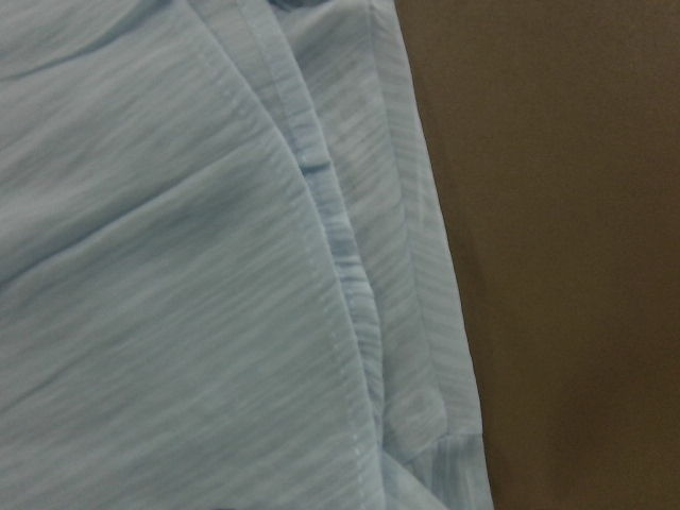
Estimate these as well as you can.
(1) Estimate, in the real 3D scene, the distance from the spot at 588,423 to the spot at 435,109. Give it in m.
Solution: 0.11
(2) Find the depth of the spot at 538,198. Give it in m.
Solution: 0.16
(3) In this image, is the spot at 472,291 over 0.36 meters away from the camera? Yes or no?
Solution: No
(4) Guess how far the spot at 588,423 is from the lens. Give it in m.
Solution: 0.15
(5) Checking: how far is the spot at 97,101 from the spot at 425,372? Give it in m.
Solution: 0.13
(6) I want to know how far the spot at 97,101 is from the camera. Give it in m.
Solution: 0.15
